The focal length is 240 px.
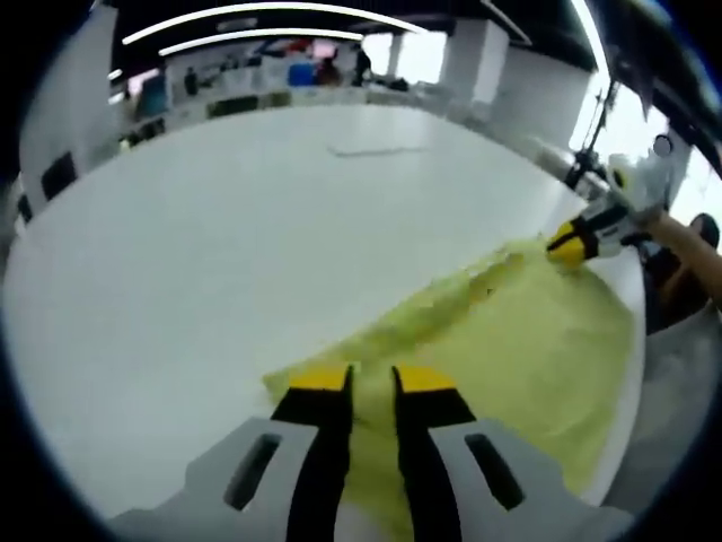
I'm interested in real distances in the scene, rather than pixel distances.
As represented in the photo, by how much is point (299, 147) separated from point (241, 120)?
398mm

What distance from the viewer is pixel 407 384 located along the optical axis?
92 mm

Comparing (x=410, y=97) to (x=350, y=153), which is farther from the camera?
(x=410, y=97)

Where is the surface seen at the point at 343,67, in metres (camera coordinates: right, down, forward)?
(-0.570, -4.241, 3.864)

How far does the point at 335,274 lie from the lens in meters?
0.19

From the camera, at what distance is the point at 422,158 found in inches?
16.84

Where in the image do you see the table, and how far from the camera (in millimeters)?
(203, 248), 189 millimeters

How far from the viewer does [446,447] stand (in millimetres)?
52

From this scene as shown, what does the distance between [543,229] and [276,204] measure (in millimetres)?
390

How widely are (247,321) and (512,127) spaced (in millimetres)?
5251

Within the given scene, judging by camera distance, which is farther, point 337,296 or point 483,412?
point 337,296

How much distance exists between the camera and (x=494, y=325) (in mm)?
168

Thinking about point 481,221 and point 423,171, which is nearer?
point 481,221

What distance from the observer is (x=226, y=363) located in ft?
0.41

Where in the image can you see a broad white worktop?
(203, 226)

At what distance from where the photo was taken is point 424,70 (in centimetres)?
369.9

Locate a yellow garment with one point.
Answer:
(530, 328)

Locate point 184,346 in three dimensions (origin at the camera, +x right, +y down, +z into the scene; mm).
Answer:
(-129, 57, 123)

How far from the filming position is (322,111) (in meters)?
0.69

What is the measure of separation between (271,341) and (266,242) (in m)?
0.10
